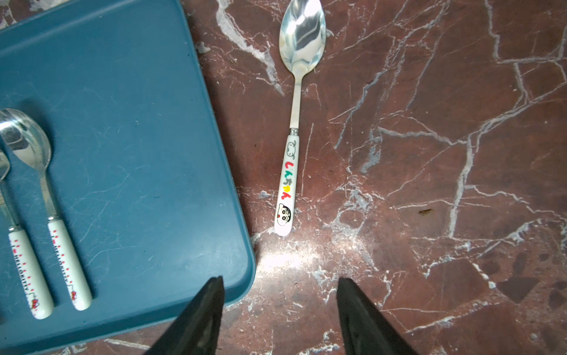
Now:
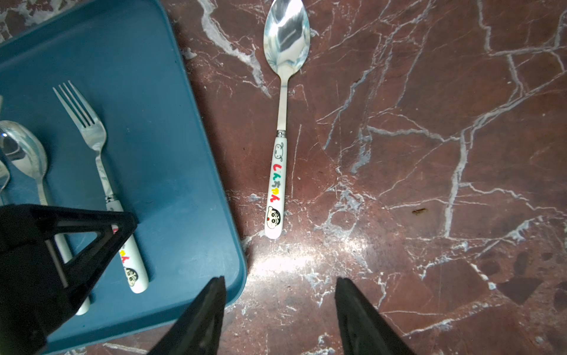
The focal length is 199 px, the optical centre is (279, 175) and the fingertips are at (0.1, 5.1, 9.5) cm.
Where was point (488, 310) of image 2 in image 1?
[487, 308]
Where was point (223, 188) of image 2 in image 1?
[234, 185]
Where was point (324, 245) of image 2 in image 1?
[332, 243]
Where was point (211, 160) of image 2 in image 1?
[222, 156]
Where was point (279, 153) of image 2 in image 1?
[292, 151]
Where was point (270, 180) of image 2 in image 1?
[281, 177]
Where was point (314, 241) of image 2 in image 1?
[322, 239]
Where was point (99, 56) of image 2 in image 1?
[109, 46]
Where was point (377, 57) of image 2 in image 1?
[390, 59]
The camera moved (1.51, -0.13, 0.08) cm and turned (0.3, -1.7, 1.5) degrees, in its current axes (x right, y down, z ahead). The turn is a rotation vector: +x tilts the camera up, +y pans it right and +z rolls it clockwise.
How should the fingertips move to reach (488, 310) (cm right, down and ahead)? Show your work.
Match in image 1: (487, 308)
Lens distortion: small
Corrected for the turn = (487, 308) rotated by (-0.3, 1.7, -1.5) degrees = (504, 308)
Disparity in x = 504 - 488 = 16 px
Pixels from centre = 504 - 279 = 225 px
Depth = (focal length × move right - pixels from centre × move ahead) / disparity = (199 × 1.51 - 225 × 0.08) / 16 = (300.49 - 18) / 16 = 282.49 / 16 = 17.7 cm
Right of the camera ≈ 18.6 cm
Down from the camera ≈ 11.3 cm
From the fingertips = (right, down, depth) - fingertips = (18.6, 11.3, 17.7) - (0.1, 5.1, 9.5) = (18.5, 6.2, 8.2) cm
If I closed now, would that point be between the fingertips? no
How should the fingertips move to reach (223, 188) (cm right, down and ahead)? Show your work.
Match in image 1: (234, 185)
Lens distortion: small
Corrected for the turn = (234, 185) rotated by (-0.3, 1.7, -1.5) degrees = (240, 187)
Disparity in x = 240 - 223 = 17 px
Pixels from centre = 240 - 279 = -39 px
Depth = (focal length × move right - pixels from centre × move ahead) / disparity = (199 × 1.51 - (-39) × 0.08) / 17 = (300.49 - (-3.12)) / 17 = 303.61 / 17 = 17.9 cm
Right of the camera = (x - centre x) × depth / focal length = (223 - 279) × 17.9 / 199 = -5.0 cm
Down from the camera = (y - centre y) × depth / focal length = (188 - 175) × 17.9 / 199 = 1.2 cm
From the fingertips = (right, down, depth) - fingertips = (-5.0, 1.2, 17.9) - (0.1, 5.1, 9.5) = (-5.1, -3.9, 8.4) cm
If I closed now, would that point be between the fingertips? no
